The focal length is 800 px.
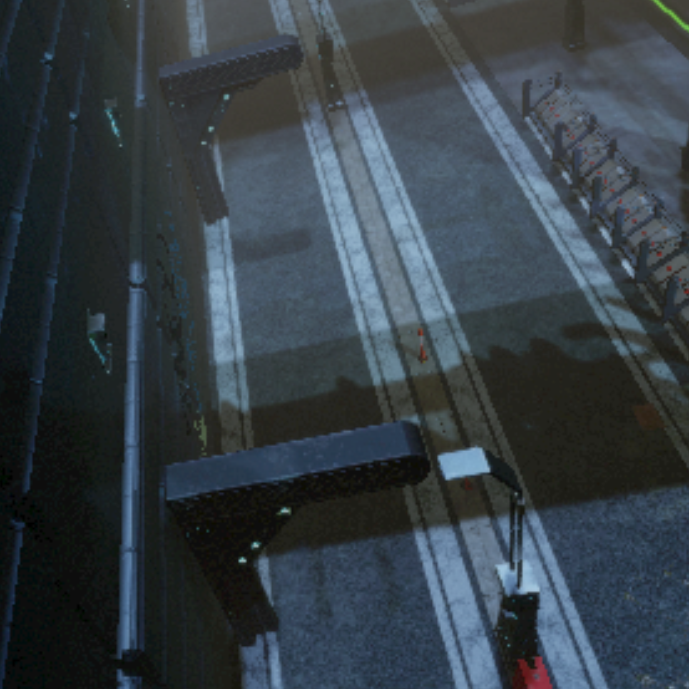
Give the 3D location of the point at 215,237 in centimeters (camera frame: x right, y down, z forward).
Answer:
(-379, -310, 2226)

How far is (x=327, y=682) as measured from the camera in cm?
1420

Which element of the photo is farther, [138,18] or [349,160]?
[349,160]

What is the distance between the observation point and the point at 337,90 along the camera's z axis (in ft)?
82.4

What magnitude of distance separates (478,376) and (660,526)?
436 cm

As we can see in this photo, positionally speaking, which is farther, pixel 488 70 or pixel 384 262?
pixel 488 70

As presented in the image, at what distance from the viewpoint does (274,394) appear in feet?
60.1

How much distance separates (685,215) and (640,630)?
10.3 m

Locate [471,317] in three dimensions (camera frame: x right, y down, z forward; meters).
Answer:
(2.72, -0.72, 19.17)

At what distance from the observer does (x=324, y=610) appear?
1500 cm

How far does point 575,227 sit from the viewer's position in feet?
67.9

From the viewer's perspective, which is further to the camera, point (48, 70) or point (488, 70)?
point (488, 70)

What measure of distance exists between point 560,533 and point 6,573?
460 inches

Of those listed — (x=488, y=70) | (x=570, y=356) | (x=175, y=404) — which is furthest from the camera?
(x=488, y=70)

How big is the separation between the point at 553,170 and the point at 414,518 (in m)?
10.9

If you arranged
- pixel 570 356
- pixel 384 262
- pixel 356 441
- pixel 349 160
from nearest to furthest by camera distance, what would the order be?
pixel 356 441 → pixel 570 356 → pixel 384 262 → pixel 349 160

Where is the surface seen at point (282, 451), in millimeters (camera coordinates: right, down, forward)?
(-953, 1447, 11289)

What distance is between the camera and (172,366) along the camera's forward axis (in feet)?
44.3

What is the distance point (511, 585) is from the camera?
12398 mm

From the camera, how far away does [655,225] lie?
63.7 ft

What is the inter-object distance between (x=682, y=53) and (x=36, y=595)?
2643 cm

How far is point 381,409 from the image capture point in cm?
1775

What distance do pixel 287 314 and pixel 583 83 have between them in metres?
11.9
